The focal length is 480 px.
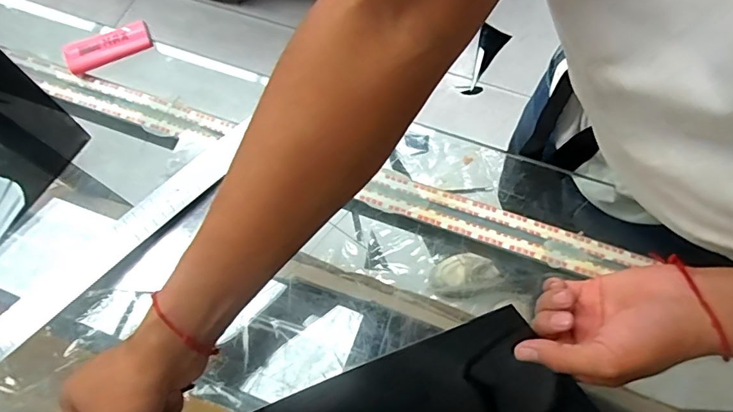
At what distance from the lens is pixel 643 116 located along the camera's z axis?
0.939 feet

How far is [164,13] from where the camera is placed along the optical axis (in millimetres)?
1656

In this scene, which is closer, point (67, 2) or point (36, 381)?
point (36, 381)

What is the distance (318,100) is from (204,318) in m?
0.164

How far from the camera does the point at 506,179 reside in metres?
0.809

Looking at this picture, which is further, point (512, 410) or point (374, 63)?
point (512, 410)

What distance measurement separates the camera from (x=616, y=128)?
317 mm

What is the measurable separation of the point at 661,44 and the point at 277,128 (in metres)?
0.215

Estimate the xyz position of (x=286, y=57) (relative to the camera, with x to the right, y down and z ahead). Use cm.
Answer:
(-4.8, -9.0, 29.4)

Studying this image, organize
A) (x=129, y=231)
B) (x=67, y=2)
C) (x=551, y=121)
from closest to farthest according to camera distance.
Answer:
(x=129, y=231) → (x=551, y=121) → (x=67, y=2)

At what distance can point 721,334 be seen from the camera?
12.29 inches

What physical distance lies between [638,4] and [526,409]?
29.7cm

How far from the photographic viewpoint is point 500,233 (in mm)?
454

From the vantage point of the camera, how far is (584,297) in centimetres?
40.0

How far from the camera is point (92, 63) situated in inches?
21.16

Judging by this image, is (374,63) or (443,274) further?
(443,274)

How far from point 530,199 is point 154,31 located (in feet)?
4.471

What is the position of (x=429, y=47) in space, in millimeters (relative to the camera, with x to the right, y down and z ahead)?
(37, -92, 279)

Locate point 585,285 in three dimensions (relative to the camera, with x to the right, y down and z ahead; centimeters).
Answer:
(18.6, 6.8, 40.5)

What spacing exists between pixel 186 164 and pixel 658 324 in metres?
0.430

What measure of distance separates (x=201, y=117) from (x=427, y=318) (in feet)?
2.272

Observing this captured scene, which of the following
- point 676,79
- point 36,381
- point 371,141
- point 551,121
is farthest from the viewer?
point 36,381

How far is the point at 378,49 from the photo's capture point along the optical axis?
0.273 meters
